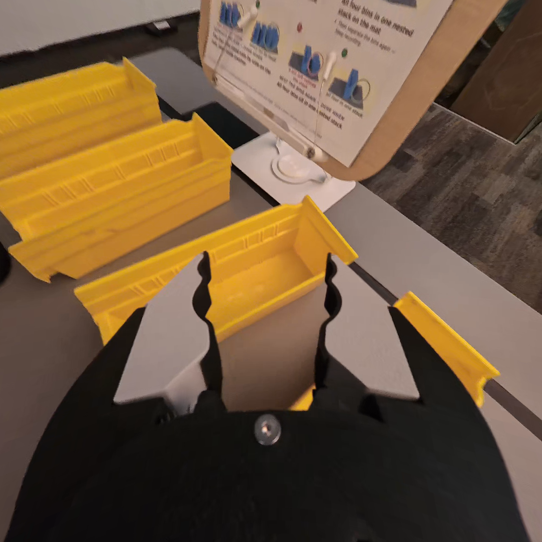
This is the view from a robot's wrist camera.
| nearer the camera, pixel (440, 99) or the grey table near (410, 264) | the grey table near (410, 264) |
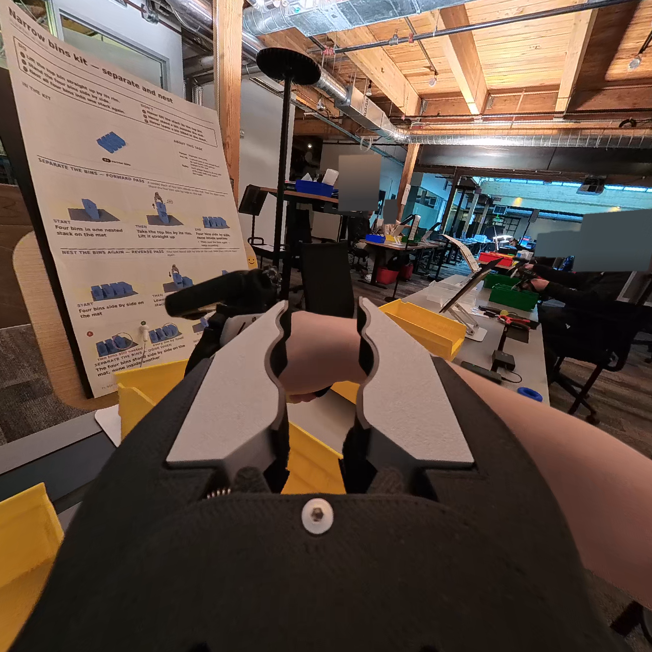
| nearer the camera, the small black box near (503, 360) or pixel (38, 84) | pixel (38, 84) |
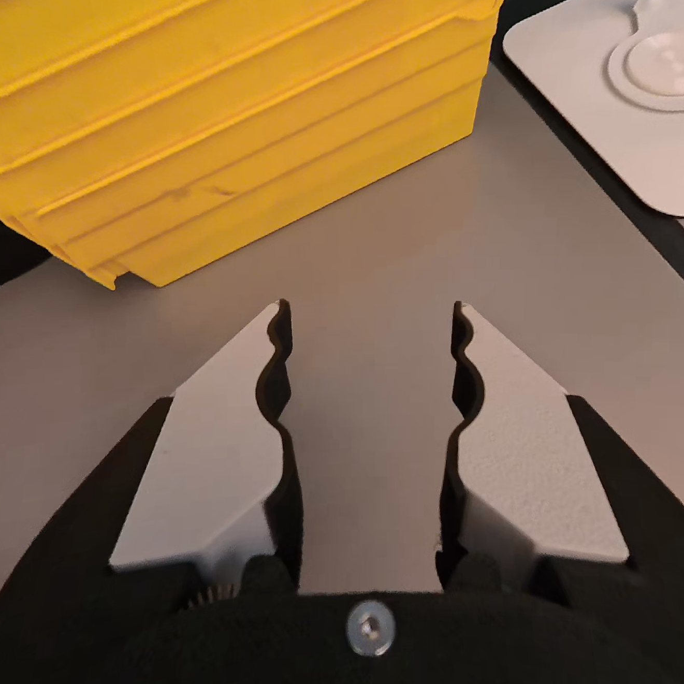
| nearer the camera, pixel (659, 438) or the silver socket screw near (369, 629) | the silver socket screw near (369, 629) |
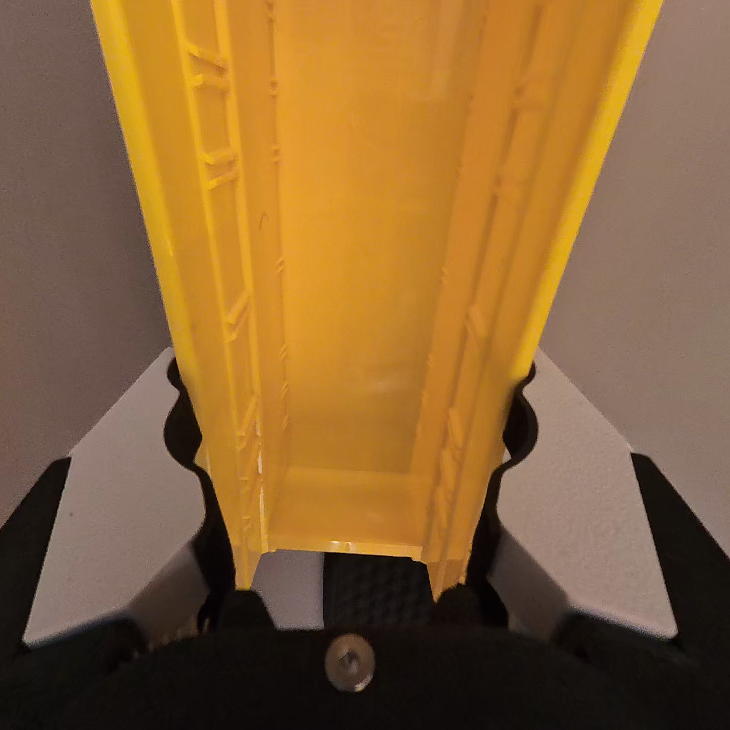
| nearer the camera, pixel (721, 542) or the long yellow bin near (376, 194) | the long yellow bin near (376, 194) |
